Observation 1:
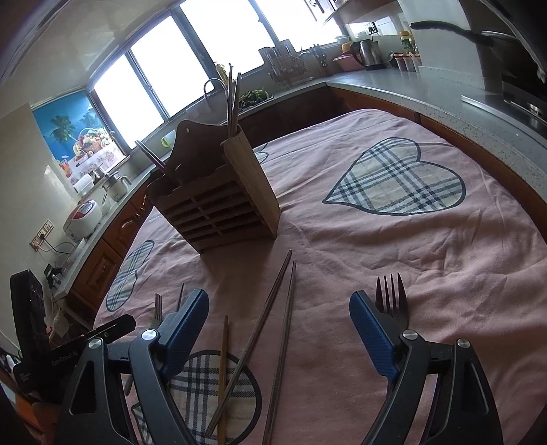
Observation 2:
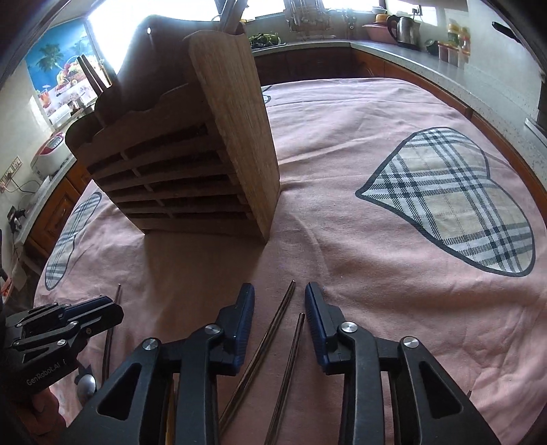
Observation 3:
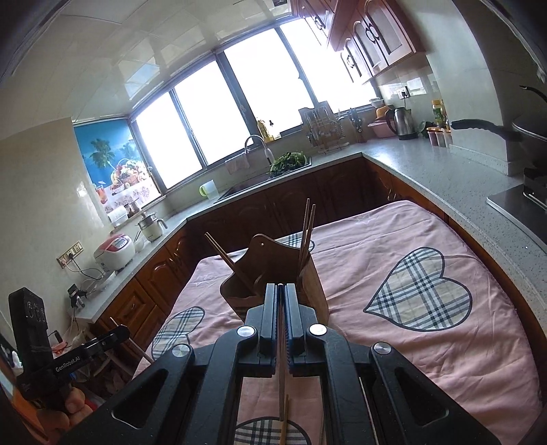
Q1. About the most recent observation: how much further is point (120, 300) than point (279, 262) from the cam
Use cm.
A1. 53.0

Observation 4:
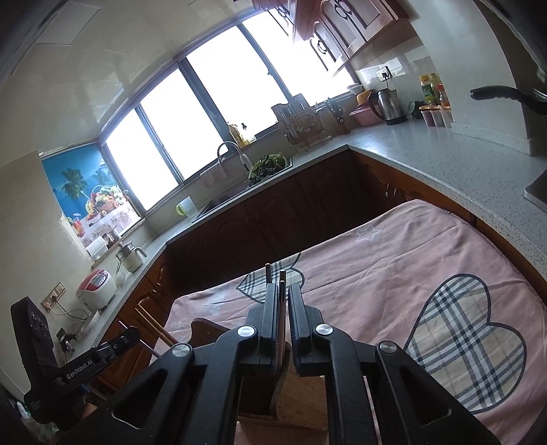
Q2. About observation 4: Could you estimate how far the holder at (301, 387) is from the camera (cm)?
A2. 15.1

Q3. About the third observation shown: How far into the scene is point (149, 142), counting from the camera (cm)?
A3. 205.2

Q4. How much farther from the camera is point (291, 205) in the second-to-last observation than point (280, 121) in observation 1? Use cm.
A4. 26.1

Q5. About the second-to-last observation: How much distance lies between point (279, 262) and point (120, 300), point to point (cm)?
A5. 105.7

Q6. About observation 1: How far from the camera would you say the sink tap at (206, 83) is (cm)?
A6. 124.6

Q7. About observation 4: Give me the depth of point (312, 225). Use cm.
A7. 132.8

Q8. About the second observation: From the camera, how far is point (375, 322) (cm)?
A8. 10.4

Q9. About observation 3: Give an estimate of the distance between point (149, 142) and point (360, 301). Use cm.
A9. 272.5

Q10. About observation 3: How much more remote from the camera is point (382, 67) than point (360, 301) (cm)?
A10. 41.7

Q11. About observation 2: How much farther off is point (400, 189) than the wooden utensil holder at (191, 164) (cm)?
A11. 5.3

